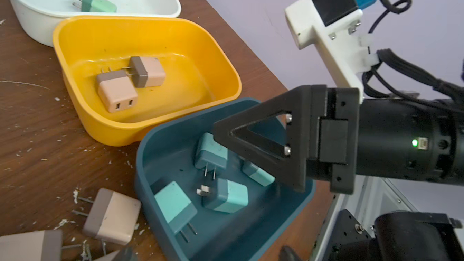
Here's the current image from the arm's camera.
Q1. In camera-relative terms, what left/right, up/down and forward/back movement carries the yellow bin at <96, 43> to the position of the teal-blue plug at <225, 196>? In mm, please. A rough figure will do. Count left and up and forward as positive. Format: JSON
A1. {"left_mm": -178, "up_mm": -185, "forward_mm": -54}

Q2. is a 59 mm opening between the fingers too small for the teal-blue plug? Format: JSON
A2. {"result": false}

